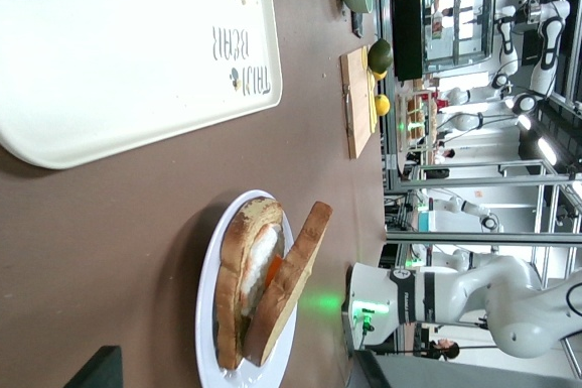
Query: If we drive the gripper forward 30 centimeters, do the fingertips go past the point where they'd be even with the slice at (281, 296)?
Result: Yes
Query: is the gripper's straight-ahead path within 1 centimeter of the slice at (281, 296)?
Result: No
